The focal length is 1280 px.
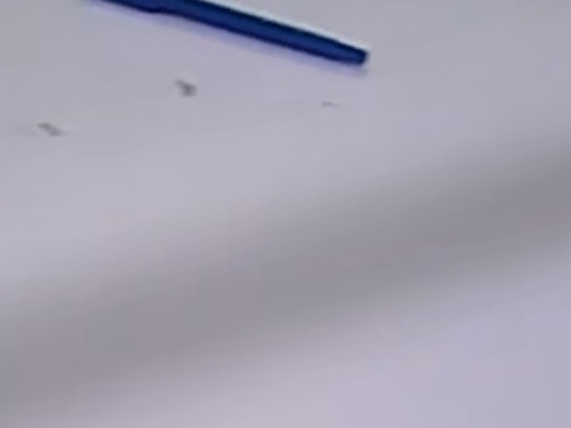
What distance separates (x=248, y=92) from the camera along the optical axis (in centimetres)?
51.0

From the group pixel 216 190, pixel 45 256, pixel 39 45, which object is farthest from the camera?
pixel 39 45

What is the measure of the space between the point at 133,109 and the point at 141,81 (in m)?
0.02

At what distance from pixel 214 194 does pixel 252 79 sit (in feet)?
0.25

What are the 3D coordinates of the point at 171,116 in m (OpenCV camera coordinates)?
(-0.044, -0.037, 0.489)

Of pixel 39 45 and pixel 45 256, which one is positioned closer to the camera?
pixel 45 256

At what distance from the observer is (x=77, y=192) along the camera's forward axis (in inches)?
17.32

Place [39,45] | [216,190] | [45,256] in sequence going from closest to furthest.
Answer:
[45,256], [216,190], [39,45]

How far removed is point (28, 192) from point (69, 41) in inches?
4.55

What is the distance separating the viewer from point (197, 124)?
48.8 cm

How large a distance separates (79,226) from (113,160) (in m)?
0.04

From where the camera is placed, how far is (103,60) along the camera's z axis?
51.7 centimetres

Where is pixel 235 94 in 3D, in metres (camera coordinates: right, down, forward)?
(-0.020, -0.047, 0.508)

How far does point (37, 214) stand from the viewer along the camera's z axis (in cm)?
42.6

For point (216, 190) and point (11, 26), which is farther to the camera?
point (11, 26)

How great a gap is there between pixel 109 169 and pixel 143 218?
0.98 inches

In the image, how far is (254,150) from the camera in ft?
1.59

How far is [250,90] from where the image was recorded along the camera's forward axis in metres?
0.51

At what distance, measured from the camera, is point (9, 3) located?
1.821ft

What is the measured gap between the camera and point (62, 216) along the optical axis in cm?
42.9

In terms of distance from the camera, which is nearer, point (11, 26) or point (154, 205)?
point (154, 205)

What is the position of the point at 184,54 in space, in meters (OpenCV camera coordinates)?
(-0.042, -0.066, 0.531)

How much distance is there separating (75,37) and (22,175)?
0.363ft
